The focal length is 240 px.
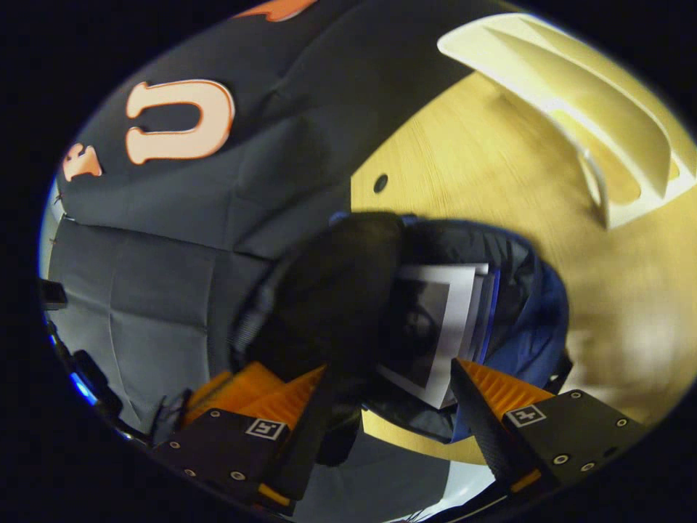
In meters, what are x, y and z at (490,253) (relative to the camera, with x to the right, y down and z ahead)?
(0.154, -0.010, 0.221)

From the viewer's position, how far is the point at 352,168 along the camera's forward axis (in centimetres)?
60.4

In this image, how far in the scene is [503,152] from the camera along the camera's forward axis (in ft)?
0.791

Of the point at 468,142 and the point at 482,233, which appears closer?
the point at 482,233

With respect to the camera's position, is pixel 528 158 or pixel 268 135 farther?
pixel 268 135

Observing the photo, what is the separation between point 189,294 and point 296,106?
68.6 cm

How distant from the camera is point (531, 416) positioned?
0.163ft

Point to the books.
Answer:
(446,324)

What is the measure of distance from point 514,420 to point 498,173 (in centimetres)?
31.9

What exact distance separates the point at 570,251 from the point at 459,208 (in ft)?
0.591

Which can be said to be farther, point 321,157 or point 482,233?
point 321,157

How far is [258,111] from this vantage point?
0.346 metres

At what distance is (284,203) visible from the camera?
0.614m

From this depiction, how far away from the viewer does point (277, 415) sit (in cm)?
8.0

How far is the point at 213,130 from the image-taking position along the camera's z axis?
0.353 meters

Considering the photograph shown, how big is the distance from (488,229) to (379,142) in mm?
419

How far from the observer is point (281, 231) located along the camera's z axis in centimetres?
63.7

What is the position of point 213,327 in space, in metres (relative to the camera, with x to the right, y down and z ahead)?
(-0.508, 0.269, 0.732)
